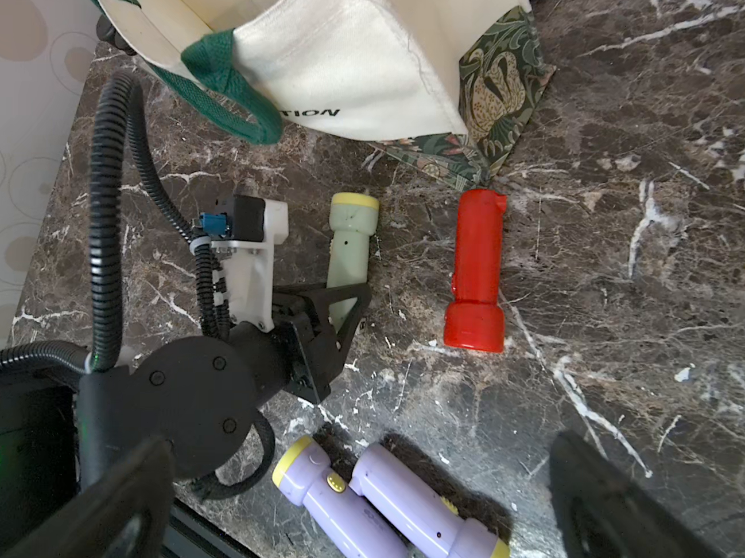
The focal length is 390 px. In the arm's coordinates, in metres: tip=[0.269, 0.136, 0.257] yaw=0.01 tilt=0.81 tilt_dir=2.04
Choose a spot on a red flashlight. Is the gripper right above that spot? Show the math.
Red flashlight: pixel (474, 316)
Spot straight below the gripper: (489, 377)
Error right in the image ≈ -0.003 m
Error up in the image ≈ 0.044 m
Image right, in the arm's axes = (cos(yaw), sin(yaw)) = (cos(0.01), sin(0.01)) = (1.000, 0.010)
Image up, in the arm's axes = (-sin(yaw), cos(yaw)) = (-0.010, 1.000)
Move = error right · image right + error up · image up = -0.003 · (1.000, 0.010) + 0.044 · (-0.010, 1.000) = (-0.003, 0.044) m
Goal = tip + move = (0.269, 0.136) + (-0.003, 0.044) = (0.266, 0.180) m
Distance to move = √((-0.003)² + 0.044²) = 0.044 m
Lined up (within 0.02 m)? 0.044 ≥ 0.02, so no
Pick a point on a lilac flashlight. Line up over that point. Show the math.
Lilac flashlight: pixel (306, 479)
Spot straight below the gripper: (489, 377)
Error right in the image ≈ -0.148 m
Error up in the image ≈ -0.079 m
Image right, in the arm's axes = (cos(yaw), sin(yaw)) = (cos(0.01), sin(0.01)) = (1.000, 0.010)
Image up, in the arm's axes = (-sin(yaw), cos(yaw)) = (-0.010, 1.000)
Move = error right · image right + error up · image up = -0.148 · (1.000, 0.010) + (-0.079) · (-0.010, 1.000) = (-0.147, -0.080) m
Goal = tip + move = (0.269, 0.136) + (-0.147, -0.080) = (0.122, 0.056) m
Distance to move = √((-0.147)² + (-0.080)²) = 0.167 m
Already lined up (within 0.02 m)? 0.167 ≥ 0.02, so no
